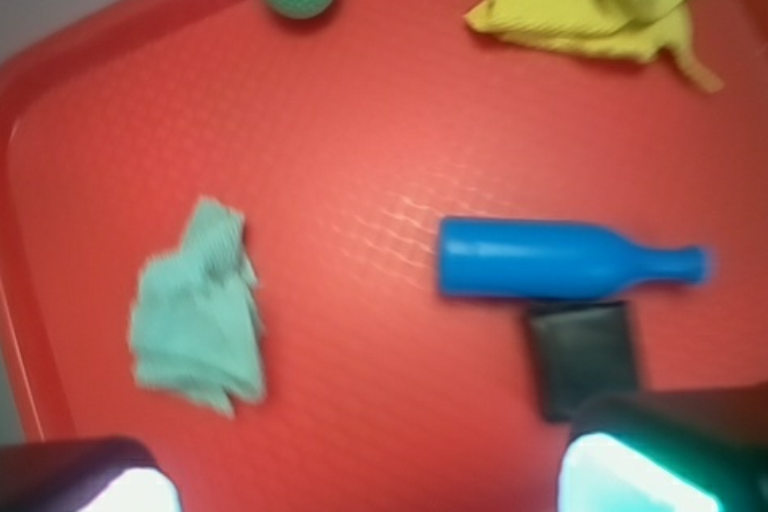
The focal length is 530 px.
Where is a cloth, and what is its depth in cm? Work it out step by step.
Position in the image: (199, 312)
Endpoints: (188, 222), (199, 405)
Size in pixels = √((199 − 188)² + (405 − 222)²) = 183 px
Physical size ≈ 8.6 cm
Depth = focal length × physical size ÷ size in pixels = 530 × 8.6 ÷ 183 = 24.9 cm
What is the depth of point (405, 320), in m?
0.246
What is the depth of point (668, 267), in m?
0.216
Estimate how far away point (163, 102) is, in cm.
26.7
